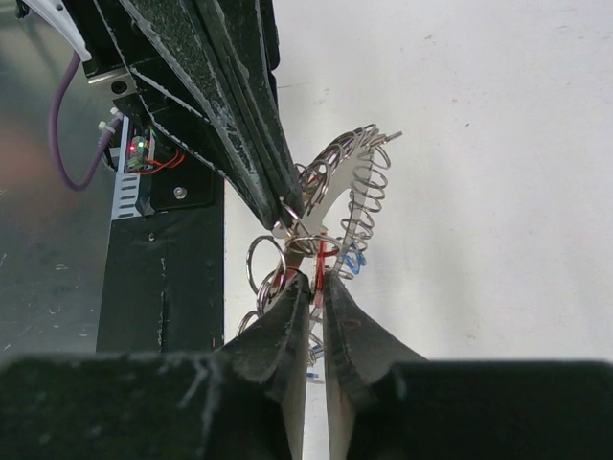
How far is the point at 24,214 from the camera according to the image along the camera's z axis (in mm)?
471

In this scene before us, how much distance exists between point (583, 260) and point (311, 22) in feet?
1.365

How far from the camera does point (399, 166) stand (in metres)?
0.437

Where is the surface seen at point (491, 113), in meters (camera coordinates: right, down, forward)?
(0.204, -0.128, 0.448)

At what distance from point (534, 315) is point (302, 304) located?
0.331 m

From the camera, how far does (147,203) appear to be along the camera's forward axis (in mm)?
454

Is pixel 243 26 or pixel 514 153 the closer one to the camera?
pixel 243 26

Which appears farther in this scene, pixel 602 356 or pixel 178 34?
pixel 602 356

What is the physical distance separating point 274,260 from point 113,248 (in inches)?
6.82

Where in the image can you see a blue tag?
[352, 259]

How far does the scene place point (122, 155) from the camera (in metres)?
0.487

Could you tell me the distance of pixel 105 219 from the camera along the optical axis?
45.6cm

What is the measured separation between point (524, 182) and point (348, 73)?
0.768 feet

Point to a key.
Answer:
(322, 261)

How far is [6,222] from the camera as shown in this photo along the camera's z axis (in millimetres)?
470

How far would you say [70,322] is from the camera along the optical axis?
0.416m

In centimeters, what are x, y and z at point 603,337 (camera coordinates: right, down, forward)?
(26.2, 9.5, 35.2)

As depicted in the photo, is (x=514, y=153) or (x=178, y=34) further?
(x=514, y=153)

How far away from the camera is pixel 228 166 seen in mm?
136
